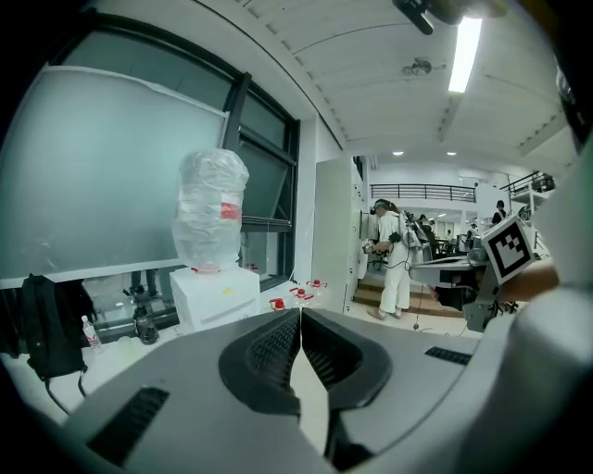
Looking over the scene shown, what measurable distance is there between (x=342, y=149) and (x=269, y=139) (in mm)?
1671

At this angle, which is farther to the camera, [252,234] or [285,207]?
[285,207]

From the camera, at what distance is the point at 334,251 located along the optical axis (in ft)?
4.738

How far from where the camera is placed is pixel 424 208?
523.7 centimetres

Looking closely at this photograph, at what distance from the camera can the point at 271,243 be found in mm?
1798

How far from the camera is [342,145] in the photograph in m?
2.337

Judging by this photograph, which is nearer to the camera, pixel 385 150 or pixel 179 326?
pixel 179 326

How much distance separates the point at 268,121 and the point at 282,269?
6.193ft

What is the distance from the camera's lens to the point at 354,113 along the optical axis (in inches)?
65.81

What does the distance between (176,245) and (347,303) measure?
5.406 ft

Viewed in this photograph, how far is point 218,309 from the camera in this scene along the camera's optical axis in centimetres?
41.3

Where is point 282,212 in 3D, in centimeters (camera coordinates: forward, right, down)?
(175.0, -20.2, -32.7)

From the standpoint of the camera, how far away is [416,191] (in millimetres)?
5412

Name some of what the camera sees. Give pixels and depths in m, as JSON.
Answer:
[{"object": "dispenser", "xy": [218, 297], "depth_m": 0.416}]

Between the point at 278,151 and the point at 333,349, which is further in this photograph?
the point at 278,151

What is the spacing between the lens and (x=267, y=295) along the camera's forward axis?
130.0 centimetres

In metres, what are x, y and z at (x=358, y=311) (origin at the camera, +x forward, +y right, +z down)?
(1.645, 0.795, 0.976)

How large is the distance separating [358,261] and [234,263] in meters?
1.764
